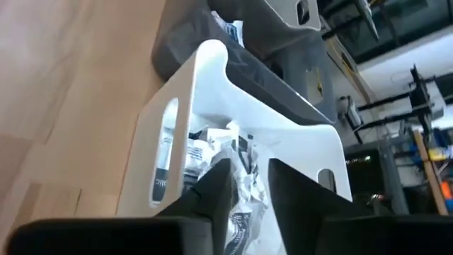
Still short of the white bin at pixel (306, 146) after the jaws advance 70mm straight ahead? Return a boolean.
True
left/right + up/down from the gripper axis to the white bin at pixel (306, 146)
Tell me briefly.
Move the gripper 74mm to the right and 55mm down.
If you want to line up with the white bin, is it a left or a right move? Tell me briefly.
I'd say right.
